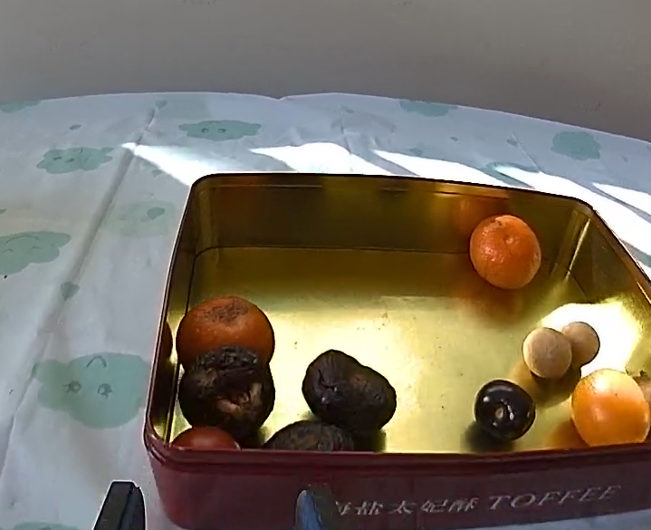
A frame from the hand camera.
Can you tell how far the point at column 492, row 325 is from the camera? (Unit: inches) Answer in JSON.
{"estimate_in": 11.4}
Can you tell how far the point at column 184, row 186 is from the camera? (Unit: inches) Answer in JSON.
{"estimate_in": 15.1}
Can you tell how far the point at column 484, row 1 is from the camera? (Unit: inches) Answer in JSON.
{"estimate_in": 23.5}
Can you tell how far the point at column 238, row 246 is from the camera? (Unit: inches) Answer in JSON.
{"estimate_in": 12.6}
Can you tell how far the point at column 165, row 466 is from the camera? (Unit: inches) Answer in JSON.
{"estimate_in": 6.3}
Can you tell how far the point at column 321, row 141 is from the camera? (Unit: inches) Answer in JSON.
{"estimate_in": 17.8}
